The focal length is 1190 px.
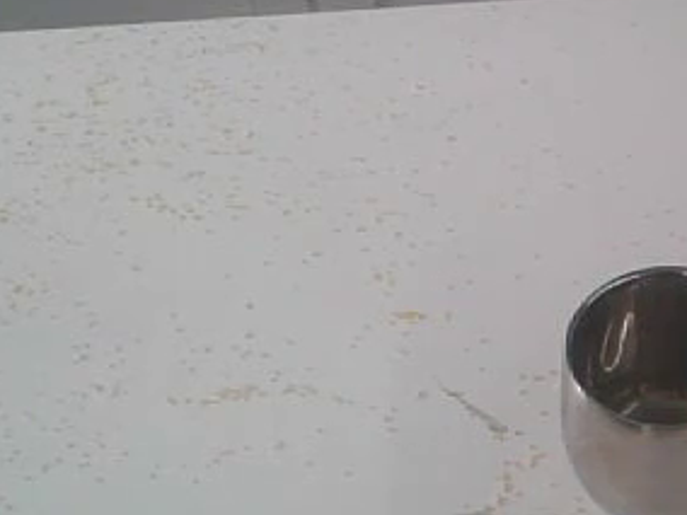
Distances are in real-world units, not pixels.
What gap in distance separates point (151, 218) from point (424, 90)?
15.4 cm

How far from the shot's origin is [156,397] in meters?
0.525

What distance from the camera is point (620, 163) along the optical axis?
56.2 cm

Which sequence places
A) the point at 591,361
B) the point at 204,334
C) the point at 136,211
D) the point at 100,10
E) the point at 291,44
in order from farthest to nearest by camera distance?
1. the point at 100,10
2. the point at 291,44
3. the point at 136,211
4. the point at 204,334
5. the point at 591,361

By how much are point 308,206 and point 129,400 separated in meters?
0.129

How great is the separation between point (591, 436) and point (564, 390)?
19 mm

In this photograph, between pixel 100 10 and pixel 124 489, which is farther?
pixel 100 10

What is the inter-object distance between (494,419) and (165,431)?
138 mm

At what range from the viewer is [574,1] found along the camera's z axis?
65.8 cm

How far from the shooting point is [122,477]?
0.499 m

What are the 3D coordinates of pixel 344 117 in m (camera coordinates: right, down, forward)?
(0.001, -0.073, 0.629)

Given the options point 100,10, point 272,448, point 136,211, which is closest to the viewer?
point 272,448

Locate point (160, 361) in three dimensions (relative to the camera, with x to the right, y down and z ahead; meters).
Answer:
(-0.079, 0.046, 0.539)

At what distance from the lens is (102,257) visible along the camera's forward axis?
0.594 metres

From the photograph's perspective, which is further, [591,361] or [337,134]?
[337,134]

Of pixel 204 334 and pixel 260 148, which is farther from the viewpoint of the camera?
pixel 260 148

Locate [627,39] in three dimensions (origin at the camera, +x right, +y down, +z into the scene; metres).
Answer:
(0.151, -0.116, 0.625)

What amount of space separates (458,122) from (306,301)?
0.133 metres

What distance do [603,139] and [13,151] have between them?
0.313m

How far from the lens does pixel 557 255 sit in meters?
0.529

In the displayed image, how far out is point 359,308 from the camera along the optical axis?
21.04 inches

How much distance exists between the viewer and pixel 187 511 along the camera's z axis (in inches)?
18.91

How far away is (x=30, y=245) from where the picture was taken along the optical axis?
2.009 feet
